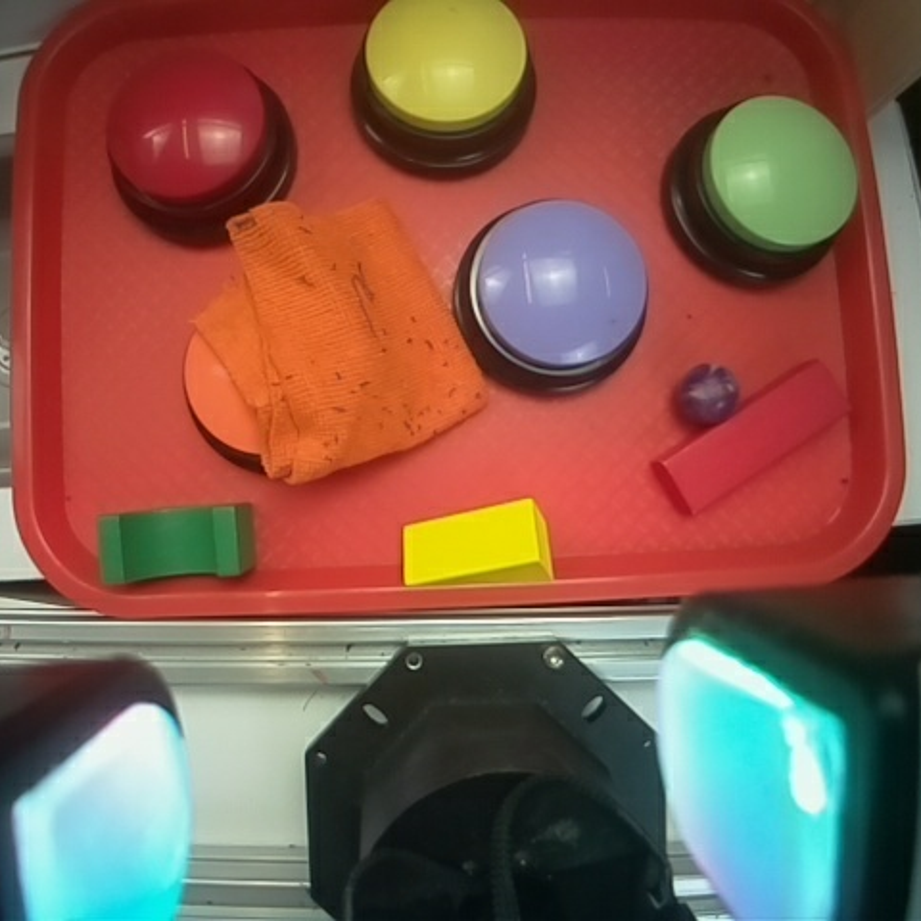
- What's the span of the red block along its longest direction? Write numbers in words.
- ninety-three millimetres
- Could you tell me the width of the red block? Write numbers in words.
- twenty-eight millimetres
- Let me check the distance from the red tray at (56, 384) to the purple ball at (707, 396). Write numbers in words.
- two hundred ninety-six millimetres
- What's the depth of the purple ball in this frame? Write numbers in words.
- two hundred sixty-seven millimetres
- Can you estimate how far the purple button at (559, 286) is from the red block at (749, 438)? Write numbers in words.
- one hundred ten millimetres
